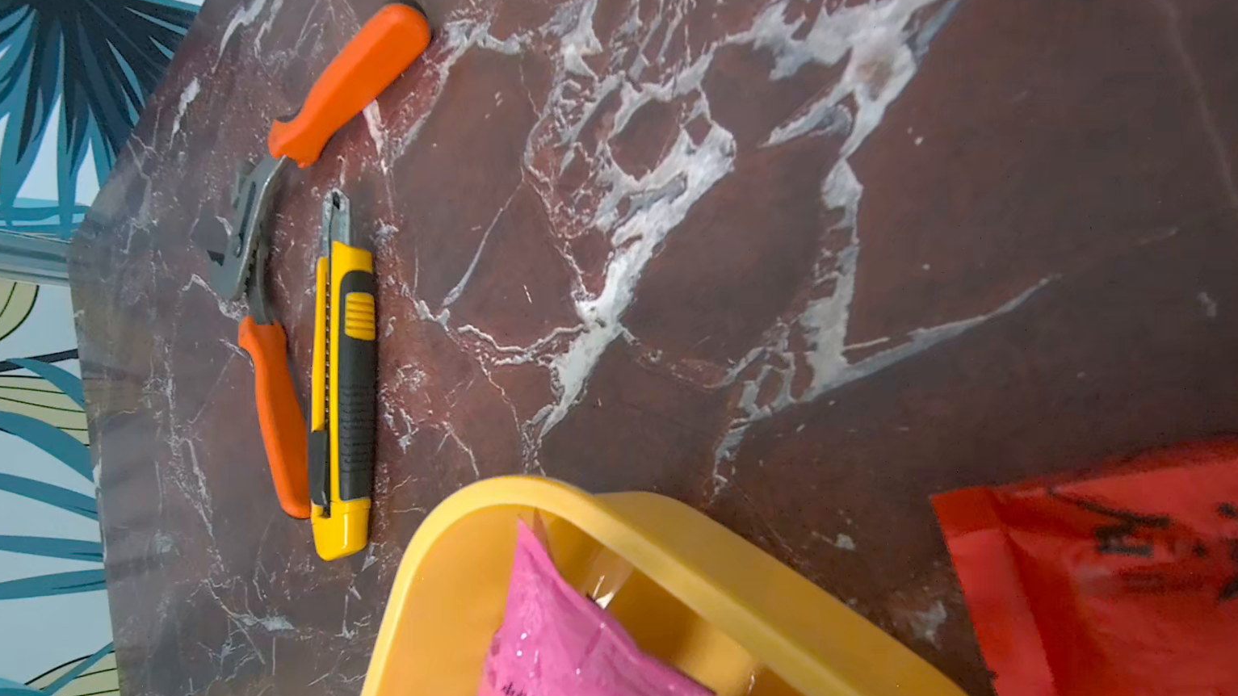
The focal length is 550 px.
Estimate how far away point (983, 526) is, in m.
0.12
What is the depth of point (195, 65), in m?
0.36
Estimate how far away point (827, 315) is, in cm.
14.7
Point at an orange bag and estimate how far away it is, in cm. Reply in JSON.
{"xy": [1189, 591], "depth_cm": 9.5}
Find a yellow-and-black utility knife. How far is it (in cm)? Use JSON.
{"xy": [343, 275], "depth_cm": 24.2}
